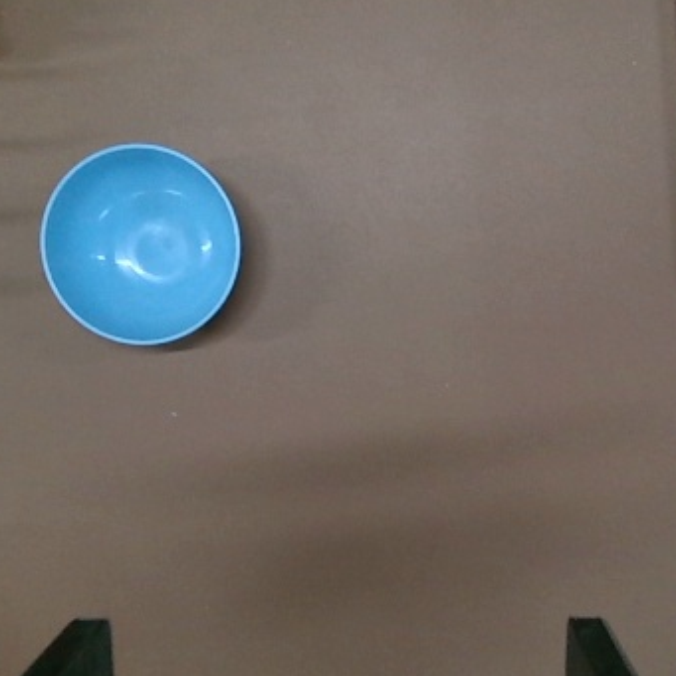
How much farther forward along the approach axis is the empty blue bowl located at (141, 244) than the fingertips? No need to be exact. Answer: 40 centimetres
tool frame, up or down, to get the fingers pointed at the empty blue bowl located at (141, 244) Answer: up
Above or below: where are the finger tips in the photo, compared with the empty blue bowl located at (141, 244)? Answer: below
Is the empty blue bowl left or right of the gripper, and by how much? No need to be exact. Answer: 17 centimetres to the left
